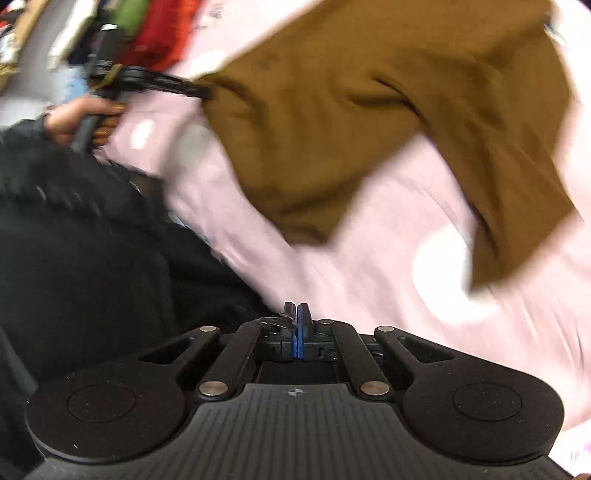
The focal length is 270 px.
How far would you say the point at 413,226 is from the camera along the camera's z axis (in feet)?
0.664

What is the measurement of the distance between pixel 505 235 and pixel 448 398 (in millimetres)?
163

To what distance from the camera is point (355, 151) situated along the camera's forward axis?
0.235 meters

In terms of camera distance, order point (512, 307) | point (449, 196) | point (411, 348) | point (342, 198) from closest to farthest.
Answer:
point (411, 348) < point (512, 307) < point (449, 196) < point (342, 198)

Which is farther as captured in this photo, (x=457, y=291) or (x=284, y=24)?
(x=284, y=24)

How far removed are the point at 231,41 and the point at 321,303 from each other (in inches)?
18.09

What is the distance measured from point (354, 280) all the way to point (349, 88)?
19.1 cm

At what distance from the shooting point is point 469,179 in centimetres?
17.6

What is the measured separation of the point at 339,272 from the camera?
228 millimetres

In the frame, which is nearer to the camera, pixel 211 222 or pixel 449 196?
pixel 449 196

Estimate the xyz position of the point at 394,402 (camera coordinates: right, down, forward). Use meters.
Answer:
(0.023, 0.038, 0.053)

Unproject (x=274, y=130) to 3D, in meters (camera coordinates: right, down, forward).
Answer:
(-0.025, -0.123, 0.290)

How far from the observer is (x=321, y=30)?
28.2cm

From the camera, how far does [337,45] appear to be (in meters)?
0.266

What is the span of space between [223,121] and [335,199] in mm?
207

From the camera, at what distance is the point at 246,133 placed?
0.315m

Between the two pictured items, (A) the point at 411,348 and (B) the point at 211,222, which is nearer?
(A) the point at 411,348

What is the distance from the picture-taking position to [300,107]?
0.918ft

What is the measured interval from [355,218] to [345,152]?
0.205 feet

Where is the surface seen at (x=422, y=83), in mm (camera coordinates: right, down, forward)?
(117, -146, 206)

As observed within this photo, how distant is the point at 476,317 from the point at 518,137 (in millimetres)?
145

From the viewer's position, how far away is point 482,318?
0.512 ft

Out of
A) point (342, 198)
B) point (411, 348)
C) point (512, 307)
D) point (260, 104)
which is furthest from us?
point (260, 104)
